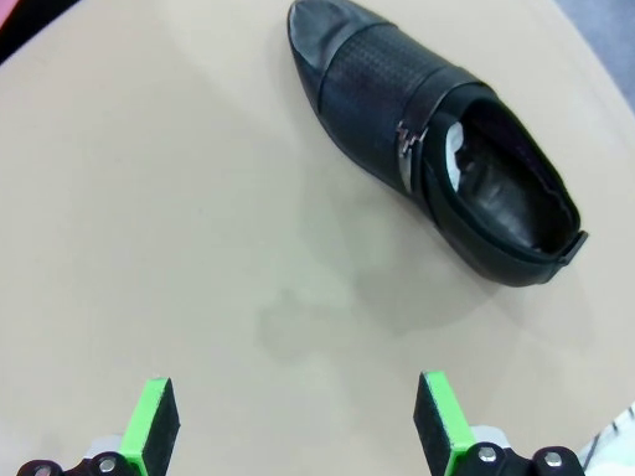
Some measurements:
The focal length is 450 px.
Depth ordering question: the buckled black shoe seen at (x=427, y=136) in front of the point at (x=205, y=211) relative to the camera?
Yes

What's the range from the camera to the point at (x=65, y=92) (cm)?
Approx. 34.8 centimetres

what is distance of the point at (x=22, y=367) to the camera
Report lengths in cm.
Approx. 32.7 centimetres

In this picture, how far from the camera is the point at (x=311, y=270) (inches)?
Approx. 13.0 inches

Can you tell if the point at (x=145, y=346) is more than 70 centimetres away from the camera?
No

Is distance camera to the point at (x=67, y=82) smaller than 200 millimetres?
No

